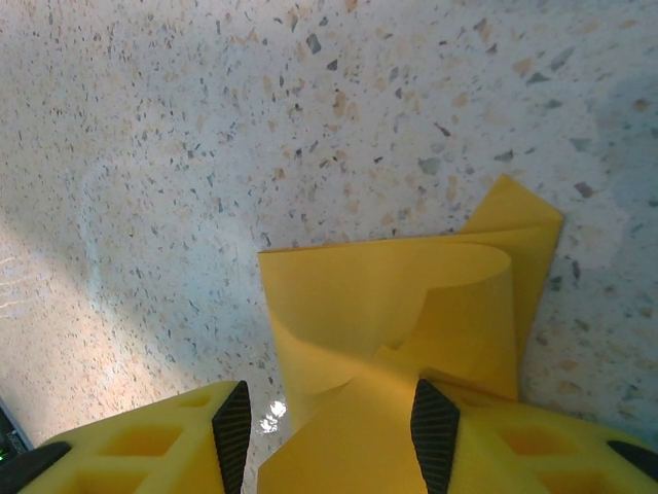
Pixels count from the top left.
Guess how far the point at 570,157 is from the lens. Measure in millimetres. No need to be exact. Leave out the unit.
66
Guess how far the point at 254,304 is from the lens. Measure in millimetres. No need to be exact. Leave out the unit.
125
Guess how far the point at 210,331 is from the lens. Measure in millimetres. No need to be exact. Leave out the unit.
144
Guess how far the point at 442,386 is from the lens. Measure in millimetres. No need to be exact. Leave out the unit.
84
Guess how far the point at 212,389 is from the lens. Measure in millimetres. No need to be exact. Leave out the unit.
83
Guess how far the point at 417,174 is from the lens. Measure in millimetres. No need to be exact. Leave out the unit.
83
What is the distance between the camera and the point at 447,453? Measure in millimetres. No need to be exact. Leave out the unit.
75
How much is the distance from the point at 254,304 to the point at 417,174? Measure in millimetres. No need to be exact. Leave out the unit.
67
